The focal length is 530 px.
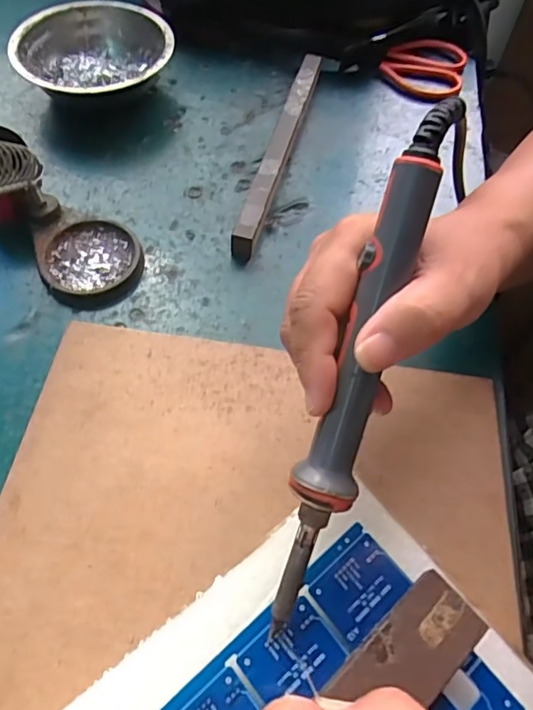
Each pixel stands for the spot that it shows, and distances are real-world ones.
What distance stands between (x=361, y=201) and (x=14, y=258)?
252 mm

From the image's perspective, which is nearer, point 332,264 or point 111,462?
point 332,264

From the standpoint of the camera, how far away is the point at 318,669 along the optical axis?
229 mm

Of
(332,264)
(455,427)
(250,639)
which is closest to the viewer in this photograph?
(332,264)

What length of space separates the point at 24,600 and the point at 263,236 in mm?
260

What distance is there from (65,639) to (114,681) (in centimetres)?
3.6

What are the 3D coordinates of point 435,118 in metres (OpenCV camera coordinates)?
(0.062, -0.087, 0.192)

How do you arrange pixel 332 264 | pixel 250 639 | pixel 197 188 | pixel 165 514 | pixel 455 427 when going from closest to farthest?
pixel 332 264 → pixel 250 639 → pixel 165 514 → pixel 455 427 → pixel 197 188

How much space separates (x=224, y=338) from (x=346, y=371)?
0.461 feet

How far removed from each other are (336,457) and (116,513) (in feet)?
0.434

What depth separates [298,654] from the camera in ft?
0.760

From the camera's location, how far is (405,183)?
0.191m

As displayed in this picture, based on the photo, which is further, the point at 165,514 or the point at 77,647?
the point at 165,514

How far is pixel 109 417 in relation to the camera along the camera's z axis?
0.305 metres

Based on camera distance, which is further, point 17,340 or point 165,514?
point 17,340

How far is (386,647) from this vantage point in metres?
0.221

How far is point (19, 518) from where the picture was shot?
27.5 cm

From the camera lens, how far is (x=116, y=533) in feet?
0.898

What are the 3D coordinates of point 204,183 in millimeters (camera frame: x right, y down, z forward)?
(-48, -131, 397)

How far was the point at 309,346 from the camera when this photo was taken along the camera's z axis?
8.02 inches

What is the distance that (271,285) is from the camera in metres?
0.353

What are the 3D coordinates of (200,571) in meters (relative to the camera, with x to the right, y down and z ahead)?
(-0.033, 0.106, 0.267)

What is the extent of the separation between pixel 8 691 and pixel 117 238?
259 mm
